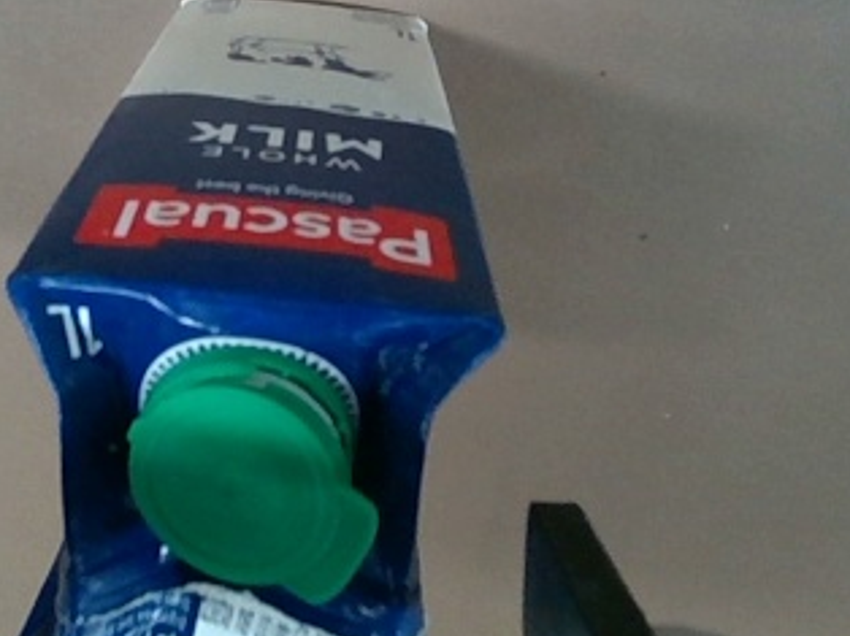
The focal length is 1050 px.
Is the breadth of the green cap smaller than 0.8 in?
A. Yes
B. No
B
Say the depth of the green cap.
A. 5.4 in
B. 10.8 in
A
